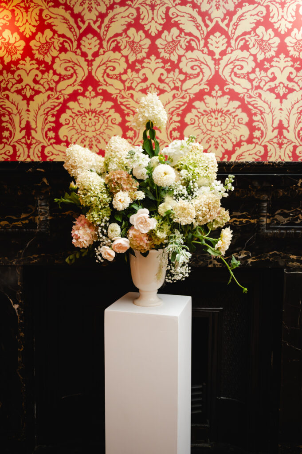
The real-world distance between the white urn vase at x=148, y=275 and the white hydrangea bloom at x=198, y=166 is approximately 0.5 m.
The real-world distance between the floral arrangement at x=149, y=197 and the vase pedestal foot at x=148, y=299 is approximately 0.5 m.
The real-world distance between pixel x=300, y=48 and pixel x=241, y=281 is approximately 1.2 m.
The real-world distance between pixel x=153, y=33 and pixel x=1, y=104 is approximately 0.9 m.
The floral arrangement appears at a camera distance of 1.8 m.
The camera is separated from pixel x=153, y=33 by 2.3 m.
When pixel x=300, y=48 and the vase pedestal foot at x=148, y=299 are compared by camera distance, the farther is pixel x=300, y=48.
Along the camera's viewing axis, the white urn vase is 1.9 m out.
